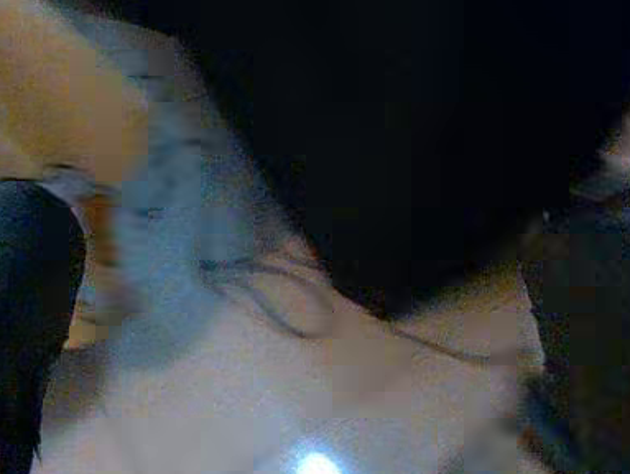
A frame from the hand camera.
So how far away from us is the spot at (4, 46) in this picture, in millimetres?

About 417 millimetres.

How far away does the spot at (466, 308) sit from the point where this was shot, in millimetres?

About 882 millimetres.

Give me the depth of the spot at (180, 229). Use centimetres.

About 91.2 centimetres.

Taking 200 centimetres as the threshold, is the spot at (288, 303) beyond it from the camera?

No.

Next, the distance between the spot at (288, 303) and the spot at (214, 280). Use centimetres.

About 10.1 centimetres.

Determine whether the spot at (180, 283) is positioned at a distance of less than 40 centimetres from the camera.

No.

